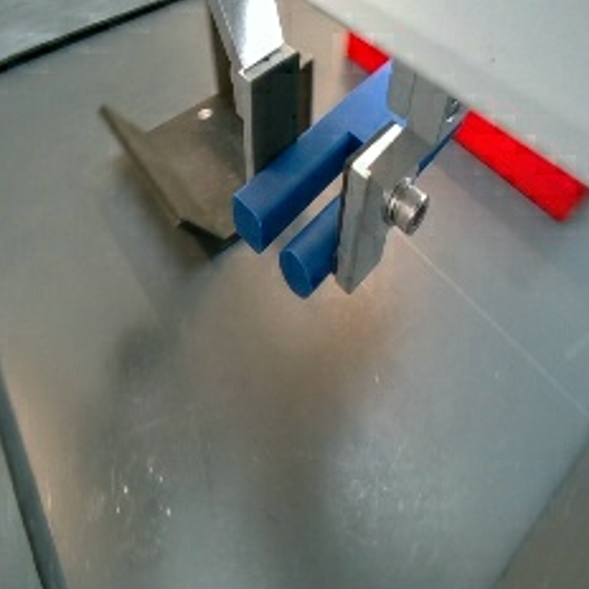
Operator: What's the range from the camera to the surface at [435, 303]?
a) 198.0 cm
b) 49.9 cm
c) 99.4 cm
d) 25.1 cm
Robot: d
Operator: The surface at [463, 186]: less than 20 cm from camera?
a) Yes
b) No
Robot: b
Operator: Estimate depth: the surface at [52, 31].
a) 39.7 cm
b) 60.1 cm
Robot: a
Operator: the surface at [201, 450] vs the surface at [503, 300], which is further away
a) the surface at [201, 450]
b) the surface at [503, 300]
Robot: b
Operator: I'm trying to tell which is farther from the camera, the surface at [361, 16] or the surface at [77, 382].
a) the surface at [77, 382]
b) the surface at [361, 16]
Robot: a
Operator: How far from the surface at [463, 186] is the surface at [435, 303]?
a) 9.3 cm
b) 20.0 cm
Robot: a
